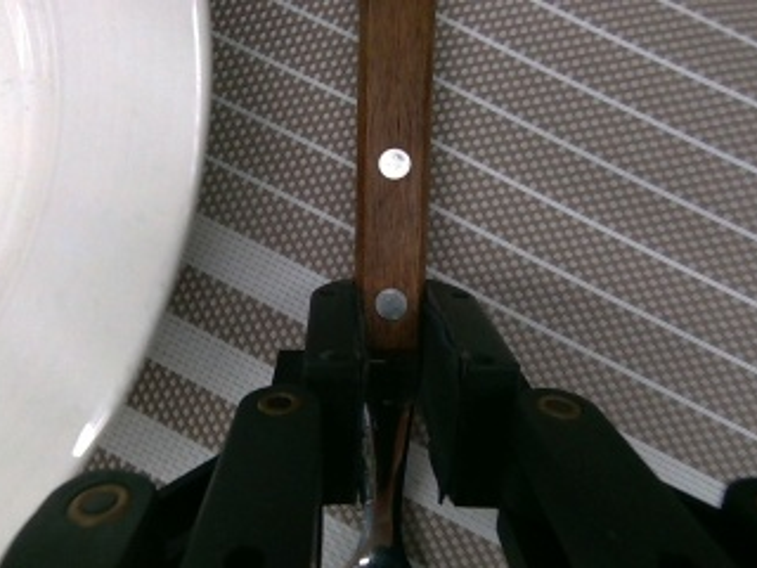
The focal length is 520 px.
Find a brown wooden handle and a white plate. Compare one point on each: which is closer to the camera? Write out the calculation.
Brown wooden handle: at (391, 31), depth ≈ 8.7 cm
White plate: at (22, 105), depth ≈ 10.8 cm
Compare the depths: 8.7 < 10.8
Closer: brown wooden handle
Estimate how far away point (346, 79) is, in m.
0.117
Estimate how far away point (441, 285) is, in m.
0.101
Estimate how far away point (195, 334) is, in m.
0.117
